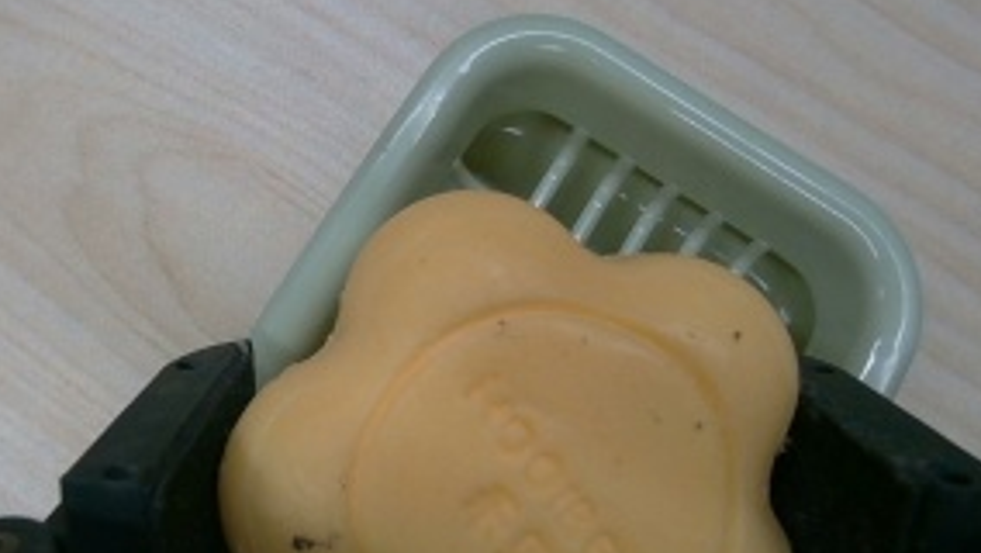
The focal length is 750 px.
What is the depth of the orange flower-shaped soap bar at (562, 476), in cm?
7.7
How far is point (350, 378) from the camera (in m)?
0.075
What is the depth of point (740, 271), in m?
0.133
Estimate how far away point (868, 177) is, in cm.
15.1
